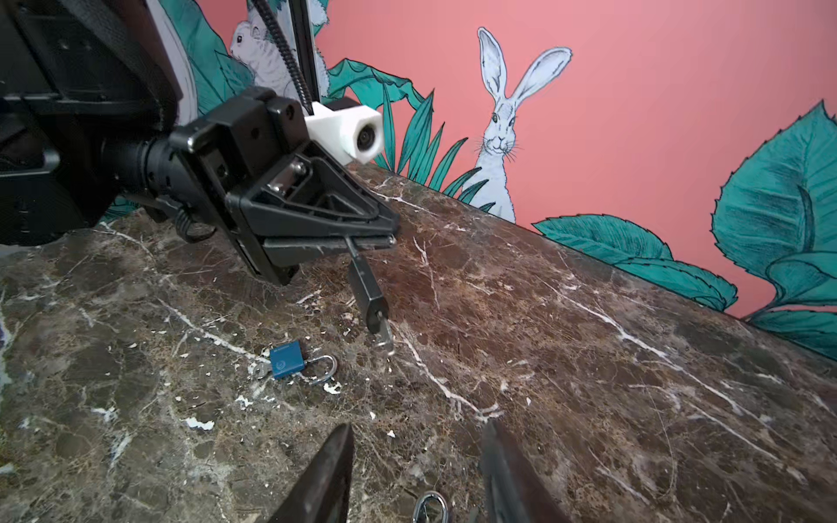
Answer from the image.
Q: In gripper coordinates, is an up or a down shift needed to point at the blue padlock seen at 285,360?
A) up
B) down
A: B) down
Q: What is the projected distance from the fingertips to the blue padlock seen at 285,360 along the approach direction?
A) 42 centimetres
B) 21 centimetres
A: B) 21 centimetres
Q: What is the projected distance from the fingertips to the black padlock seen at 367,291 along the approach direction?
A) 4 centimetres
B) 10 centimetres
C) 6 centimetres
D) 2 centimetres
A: C) 6 centimetres
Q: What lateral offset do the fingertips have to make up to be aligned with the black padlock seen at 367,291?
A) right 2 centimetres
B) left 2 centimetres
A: B) left 2 centimetres
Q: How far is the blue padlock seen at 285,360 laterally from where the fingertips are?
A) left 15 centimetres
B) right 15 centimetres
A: A) left 15 centimetres
